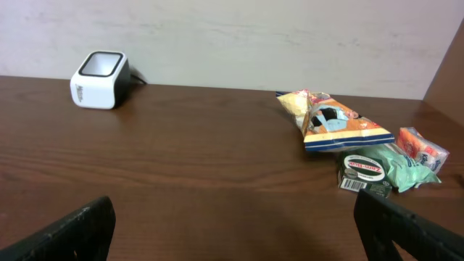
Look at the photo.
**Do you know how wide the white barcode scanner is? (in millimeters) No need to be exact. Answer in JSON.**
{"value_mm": 115}

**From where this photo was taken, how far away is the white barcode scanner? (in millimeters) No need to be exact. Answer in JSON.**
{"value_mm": 445}

